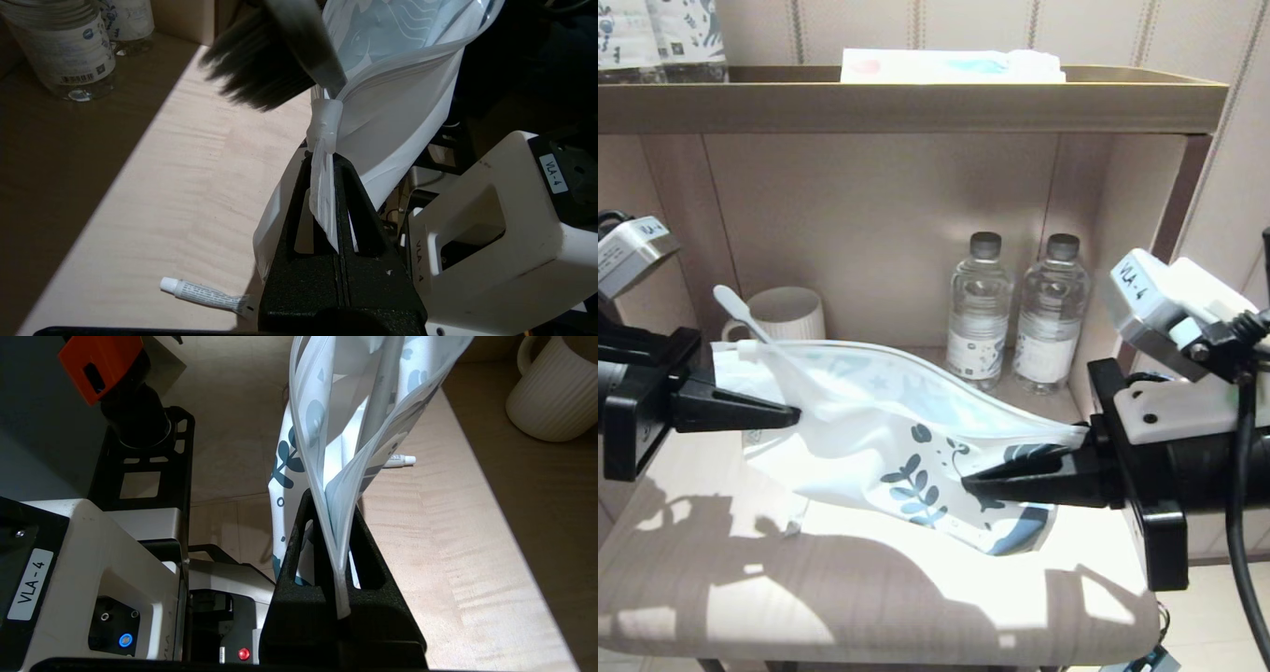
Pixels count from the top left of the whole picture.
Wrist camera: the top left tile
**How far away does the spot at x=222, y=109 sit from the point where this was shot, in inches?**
~13.4 inches

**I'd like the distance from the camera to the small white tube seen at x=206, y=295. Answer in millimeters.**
~223 millimeters

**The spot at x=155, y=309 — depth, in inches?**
~8.6 inches

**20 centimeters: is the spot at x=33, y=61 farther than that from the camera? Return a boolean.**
true

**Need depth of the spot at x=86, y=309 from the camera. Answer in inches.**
~8.2 inches

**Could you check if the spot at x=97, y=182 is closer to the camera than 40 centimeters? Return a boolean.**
true

